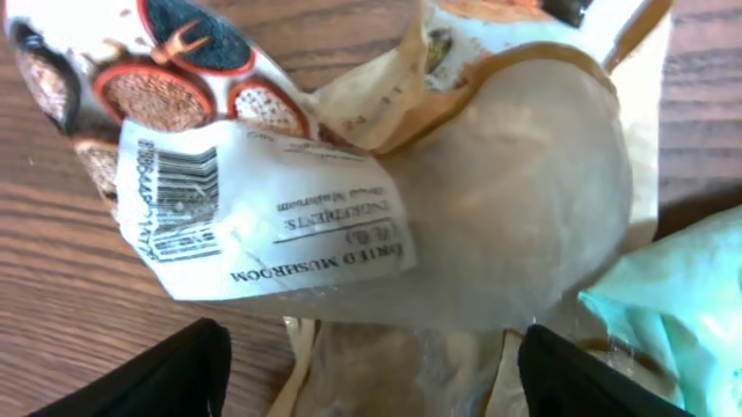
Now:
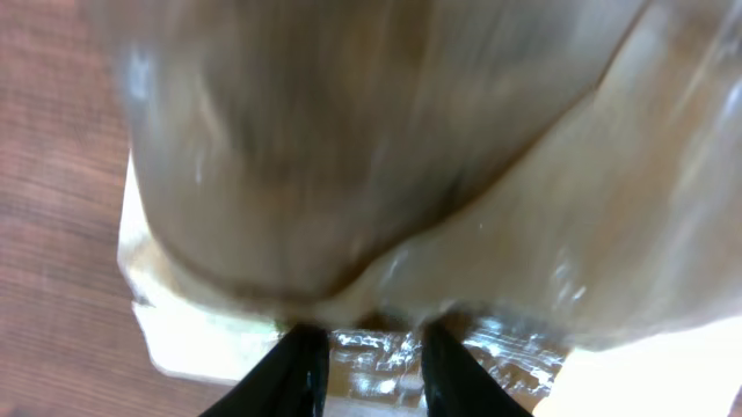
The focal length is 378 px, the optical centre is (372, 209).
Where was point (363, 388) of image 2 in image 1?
out of view
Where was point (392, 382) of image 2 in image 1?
out of view
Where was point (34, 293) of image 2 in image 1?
out of view
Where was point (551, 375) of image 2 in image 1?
out of view
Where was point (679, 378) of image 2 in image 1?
out of view
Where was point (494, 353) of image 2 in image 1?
out of view
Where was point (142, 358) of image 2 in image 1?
out of view
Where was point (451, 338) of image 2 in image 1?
on the gripper
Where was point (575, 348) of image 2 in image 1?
out of view
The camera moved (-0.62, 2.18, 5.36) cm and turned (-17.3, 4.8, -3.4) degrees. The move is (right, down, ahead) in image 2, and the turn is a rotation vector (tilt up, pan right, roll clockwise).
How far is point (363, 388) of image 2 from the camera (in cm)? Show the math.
Same point in image 1: out of view, so can't triangulate
Depth ~ 11.1 cm
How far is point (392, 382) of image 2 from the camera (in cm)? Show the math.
Same point in image 1: out of view, so can't triangulate
Depth ~ 10.9 cm
